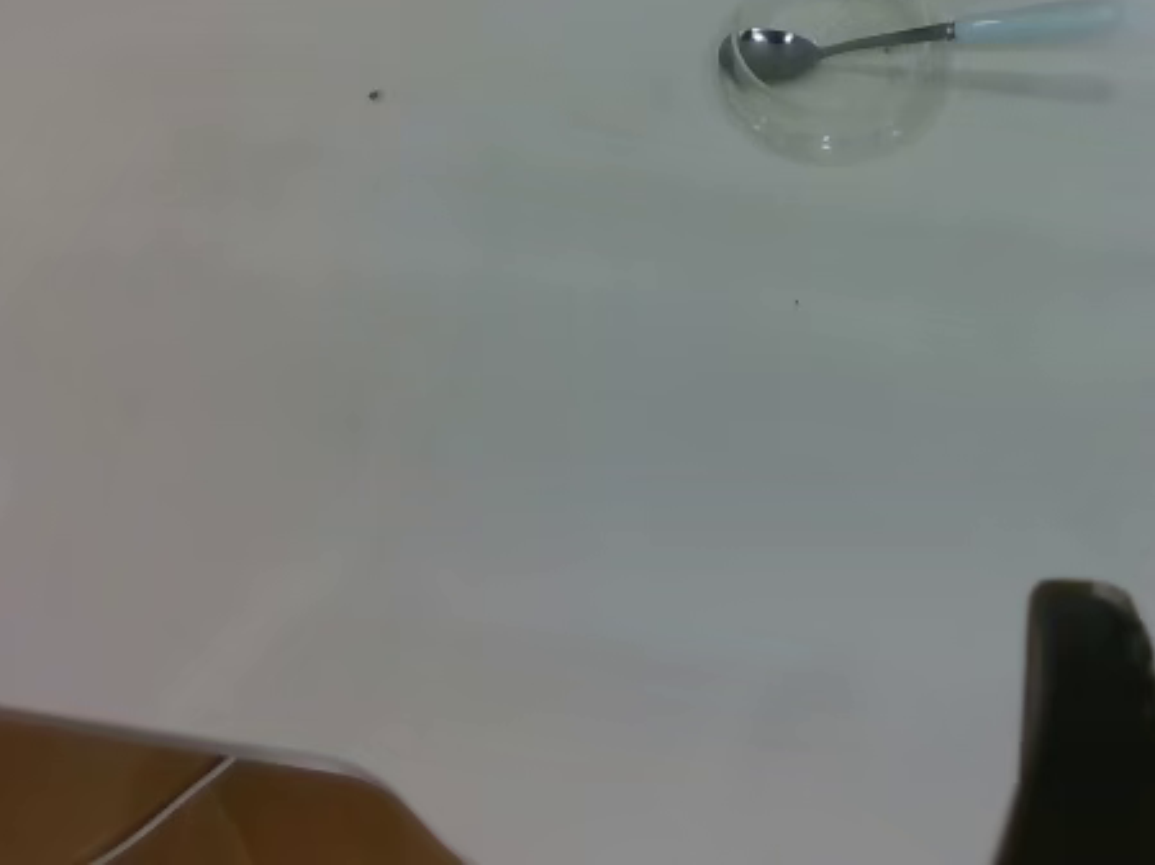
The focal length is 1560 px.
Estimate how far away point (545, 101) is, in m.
0.592
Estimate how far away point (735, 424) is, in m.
0.518
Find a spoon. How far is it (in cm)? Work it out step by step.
Location: (773, 55)
Opposite edges: (719, 60), (1115, 24)
Size in pixels = √((1115 - 719)² + (60 - 24)²) = 398 px
Actual size ≈ 15.2 cm
Distance = focal length · actual size / size in pixels = 1560 · 15.2 / 398 = 59.6 cm
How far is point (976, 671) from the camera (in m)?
0.471
